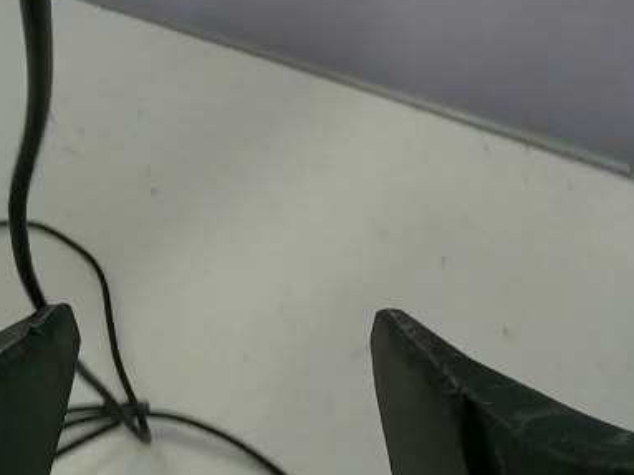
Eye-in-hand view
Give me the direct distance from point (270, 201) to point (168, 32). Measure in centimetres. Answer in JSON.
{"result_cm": 24.4}
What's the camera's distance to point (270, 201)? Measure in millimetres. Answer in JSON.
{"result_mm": 395}
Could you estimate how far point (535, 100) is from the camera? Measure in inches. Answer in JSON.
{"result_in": 20.9}
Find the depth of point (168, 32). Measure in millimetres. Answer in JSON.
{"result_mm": 554}
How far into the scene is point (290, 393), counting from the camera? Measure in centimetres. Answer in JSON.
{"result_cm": 29.4}
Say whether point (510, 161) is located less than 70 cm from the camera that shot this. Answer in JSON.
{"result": true}
